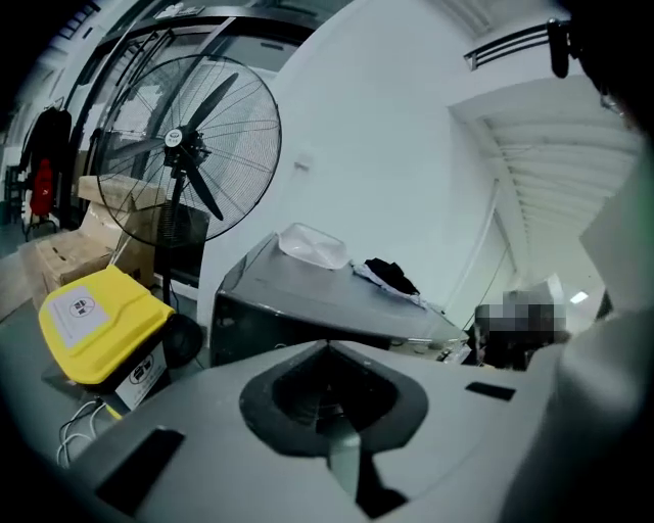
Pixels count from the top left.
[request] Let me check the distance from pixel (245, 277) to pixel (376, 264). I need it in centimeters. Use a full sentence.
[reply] The estimated distance from pixel (376, 264) to pixel (245, 277) is 48.5 cm.
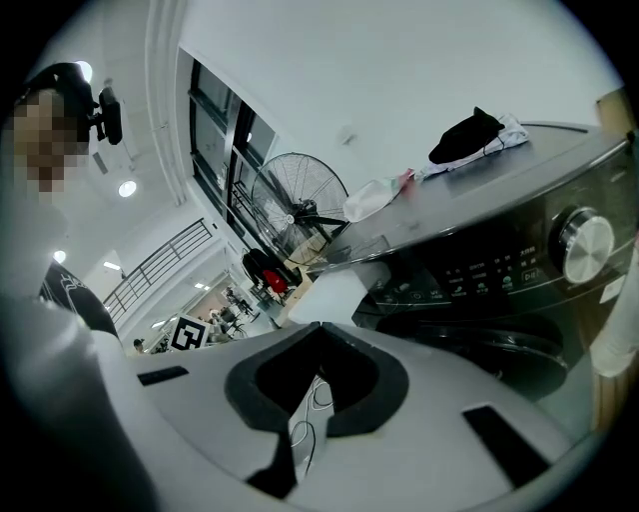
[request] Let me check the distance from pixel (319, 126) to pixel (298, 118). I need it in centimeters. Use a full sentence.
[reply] The estimated distance from pixel (298, 118) to pixel (319, 126) is 18.6 cm.
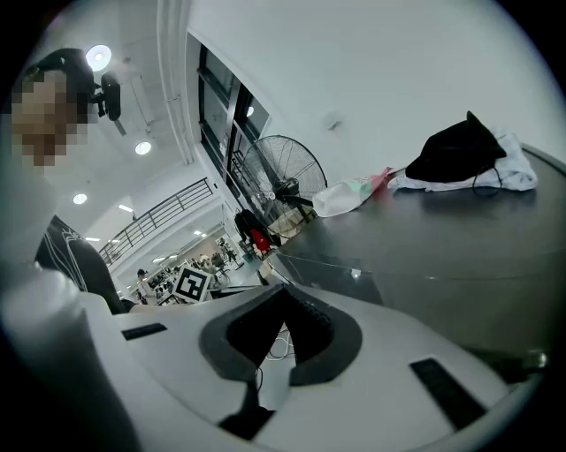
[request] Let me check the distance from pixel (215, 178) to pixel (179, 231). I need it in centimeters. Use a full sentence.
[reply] The estimated distance from pixel (179, 231) to pixel (215, 178) is 268.1 cm.
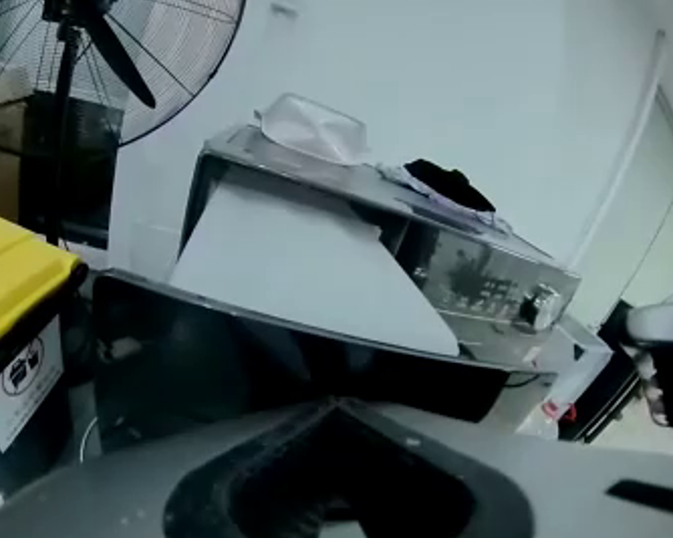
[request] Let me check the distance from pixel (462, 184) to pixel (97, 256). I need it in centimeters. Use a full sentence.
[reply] The estimated distance from pixel (97, 256) to pixel (462, 184) is 154.1 cm.
